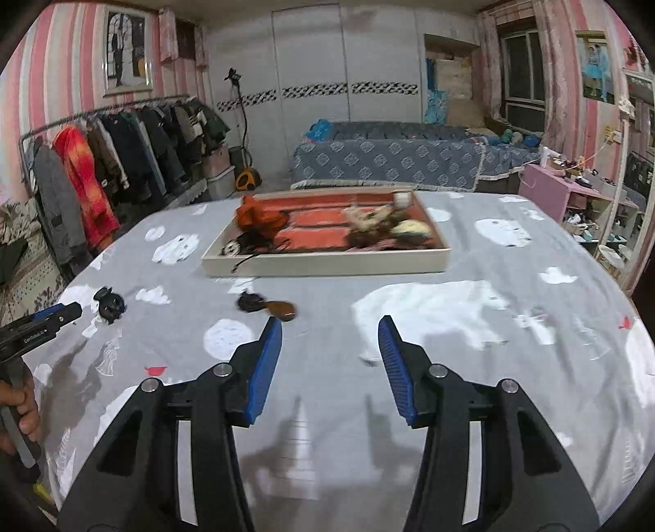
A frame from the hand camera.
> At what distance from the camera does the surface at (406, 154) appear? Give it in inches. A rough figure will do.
56in
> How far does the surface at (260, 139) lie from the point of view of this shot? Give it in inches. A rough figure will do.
127in
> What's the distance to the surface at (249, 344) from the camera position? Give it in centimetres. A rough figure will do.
9cm
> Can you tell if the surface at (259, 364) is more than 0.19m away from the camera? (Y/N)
N
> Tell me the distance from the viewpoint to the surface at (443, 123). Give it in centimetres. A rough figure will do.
289cm
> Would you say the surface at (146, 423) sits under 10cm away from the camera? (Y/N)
Y
